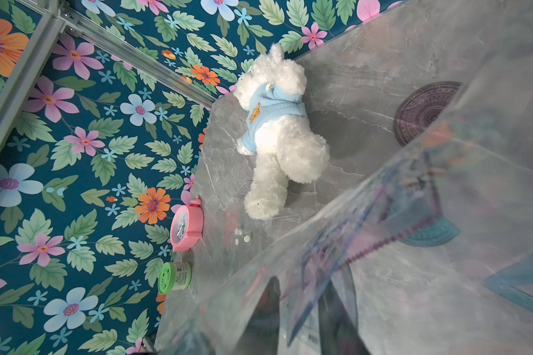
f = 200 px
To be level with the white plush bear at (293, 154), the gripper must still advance 16.6 cm.
